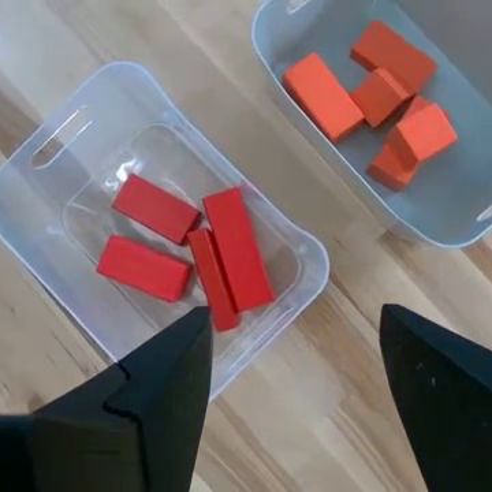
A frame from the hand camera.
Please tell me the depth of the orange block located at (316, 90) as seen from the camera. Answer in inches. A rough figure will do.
13 in

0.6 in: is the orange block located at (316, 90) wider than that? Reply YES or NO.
YES

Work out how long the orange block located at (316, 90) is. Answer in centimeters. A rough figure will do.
6 cm

